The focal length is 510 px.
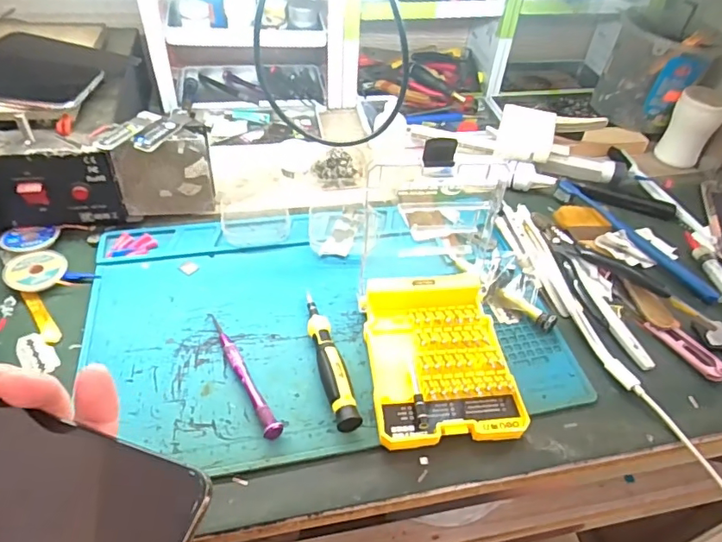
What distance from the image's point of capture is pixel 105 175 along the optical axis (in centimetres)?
44.8

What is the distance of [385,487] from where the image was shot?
1.102ft

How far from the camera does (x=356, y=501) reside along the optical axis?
0.331 m

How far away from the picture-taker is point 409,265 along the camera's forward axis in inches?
18.91

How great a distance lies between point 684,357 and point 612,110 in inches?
14.07

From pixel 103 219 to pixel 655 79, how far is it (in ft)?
2.032

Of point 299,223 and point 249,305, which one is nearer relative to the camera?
point 249,305

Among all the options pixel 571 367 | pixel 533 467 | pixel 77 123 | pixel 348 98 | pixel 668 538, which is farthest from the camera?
pixel 668 538

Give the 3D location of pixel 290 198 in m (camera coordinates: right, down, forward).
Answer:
(-0.073, -0.074, 0.532)

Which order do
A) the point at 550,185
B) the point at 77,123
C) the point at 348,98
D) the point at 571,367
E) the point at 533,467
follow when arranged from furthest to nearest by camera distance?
the point at 348,98 > the point at 550,185 > the point at 77,123 > the point at 571,367 > the point at 533,467

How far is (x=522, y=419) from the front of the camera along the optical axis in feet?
1.175

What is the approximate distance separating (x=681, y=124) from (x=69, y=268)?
0.671 metres

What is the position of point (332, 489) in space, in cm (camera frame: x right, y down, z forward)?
(-1.8, 14.1, 33.1)

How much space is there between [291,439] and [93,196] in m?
0.282

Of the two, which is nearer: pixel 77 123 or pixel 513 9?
pixel 77 123

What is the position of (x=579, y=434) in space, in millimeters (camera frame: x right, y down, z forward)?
(158, 118, 368)

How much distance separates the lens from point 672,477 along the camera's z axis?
0.502 m

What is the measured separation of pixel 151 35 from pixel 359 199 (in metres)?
0.289

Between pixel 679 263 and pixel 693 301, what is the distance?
4.4cm

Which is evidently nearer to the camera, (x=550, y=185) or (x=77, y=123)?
(x=77, y=123)

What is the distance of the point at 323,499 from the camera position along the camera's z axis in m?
0.328

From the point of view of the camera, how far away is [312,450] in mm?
350

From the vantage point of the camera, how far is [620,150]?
2.018 ft
